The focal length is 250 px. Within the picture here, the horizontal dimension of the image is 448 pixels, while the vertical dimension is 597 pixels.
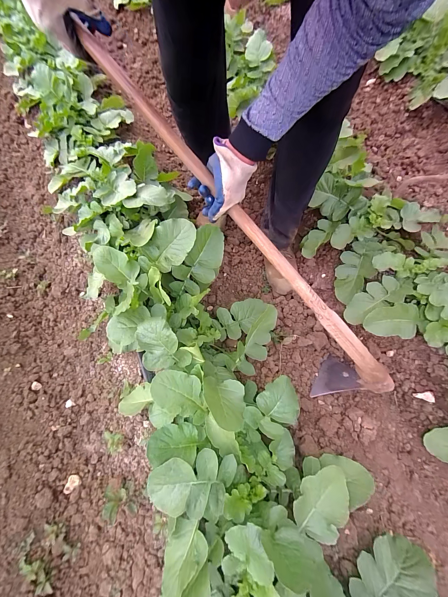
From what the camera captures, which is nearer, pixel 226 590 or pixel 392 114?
pixel 226 590

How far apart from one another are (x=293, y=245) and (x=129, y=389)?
676 millimetres

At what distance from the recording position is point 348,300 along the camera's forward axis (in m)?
0.707

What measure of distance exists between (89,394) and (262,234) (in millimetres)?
674

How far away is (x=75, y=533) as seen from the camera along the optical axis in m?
0.596

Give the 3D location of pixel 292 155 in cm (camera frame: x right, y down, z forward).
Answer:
(15.3, -31.9, 55.0)

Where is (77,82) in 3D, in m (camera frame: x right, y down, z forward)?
(-0.561, -0.827, 0.945)

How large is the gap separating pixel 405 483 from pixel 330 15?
0.891 metres

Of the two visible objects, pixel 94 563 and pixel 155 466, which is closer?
pixel 155 466

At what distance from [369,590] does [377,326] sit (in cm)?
49.5

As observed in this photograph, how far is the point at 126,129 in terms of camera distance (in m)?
0.995

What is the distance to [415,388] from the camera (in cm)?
64.7

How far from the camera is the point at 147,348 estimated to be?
1.746ft

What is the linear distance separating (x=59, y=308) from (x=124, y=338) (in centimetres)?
45.6

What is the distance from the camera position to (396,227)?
699mm

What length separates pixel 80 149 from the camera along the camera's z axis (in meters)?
0.877

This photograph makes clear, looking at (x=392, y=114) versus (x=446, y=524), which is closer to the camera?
(x=446, y=524)

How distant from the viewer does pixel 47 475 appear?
62.5 centimetres

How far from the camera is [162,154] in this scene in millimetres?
1038

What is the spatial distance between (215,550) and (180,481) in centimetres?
13.0

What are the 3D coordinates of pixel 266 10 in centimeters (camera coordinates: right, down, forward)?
(23.3, -156.3, 134.2)

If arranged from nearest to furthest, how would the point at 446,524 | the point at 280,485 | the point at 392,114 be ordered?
1. the point at 280,485
2. the point at 446,524
3. the point at 392,114

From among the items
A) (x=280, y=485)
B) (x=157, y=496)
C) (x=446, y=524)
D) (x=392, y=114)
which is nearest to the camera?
(x=157, y=496)
